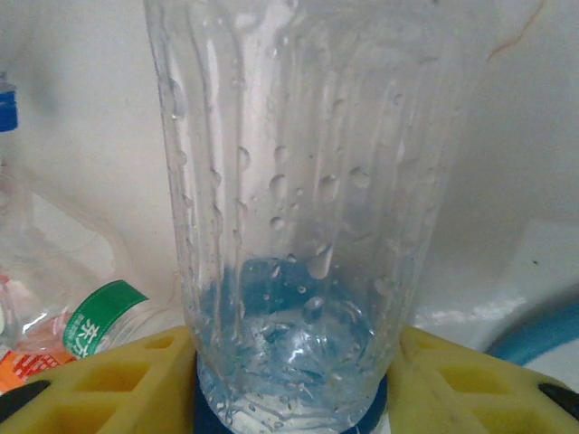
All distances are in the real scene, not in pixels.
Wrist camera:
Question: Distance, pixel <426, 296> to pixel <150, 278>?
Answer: About 5.5 inches

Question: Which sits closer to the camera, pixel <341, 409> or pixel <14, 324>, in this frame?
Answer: Pixel <341, 409>

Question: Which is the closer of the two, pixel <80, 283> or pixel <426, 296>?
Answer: Pixel <426, 296>

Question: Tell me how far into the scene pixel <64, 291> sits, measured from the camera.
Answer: About 6.3 inches

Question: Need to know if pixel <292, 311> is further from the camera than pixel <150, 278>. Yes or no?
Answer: No

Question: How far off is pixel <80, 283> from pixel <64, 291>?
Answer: About 0.8 inches

